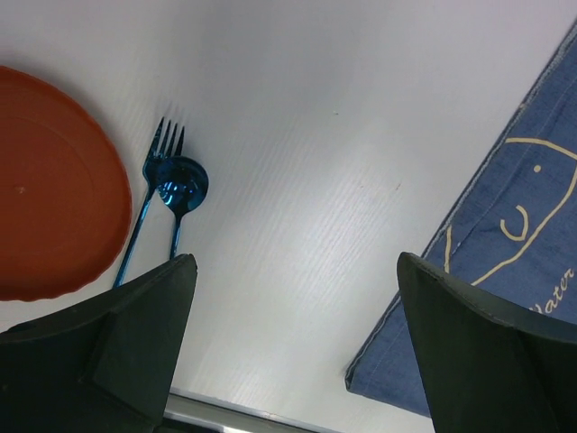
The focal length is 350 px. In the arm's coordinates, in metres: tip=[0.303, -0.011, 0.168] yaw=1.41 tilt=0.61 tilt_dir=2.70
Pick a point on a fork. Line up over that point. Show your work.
Fork: pixel (157, 155)
Spot straight below the gripper: (263, 188)
Error right in the picture ≈ -0.080 m
Error up in the picture ≈ 0.031 m
Picture right, in the arm's axes = (cos(yaw), sin(yaw)) = (cos(1.41), sin(1.41)) = (0.160, 0.987)
Picture up, in the arm's axes = (-sin(yaw), cos(yaw)) = (-0.987, 0.160)
Move = error right × picture right + error up × picture up = -0.080 × (0.160, 0.987) + 0.031 × (-0.987, 0.160) = (-0.043, -0.074) m
Target = tip + move = (0.303, -0.011) + (-0.043, -0.074) = (0.260, -0.085) m
Length of the move = √((-0.043)² + (-0.074)²) = 0.086 m
Lined up already (within 0.02 m)? 0.086 ≥ 0.02, so no
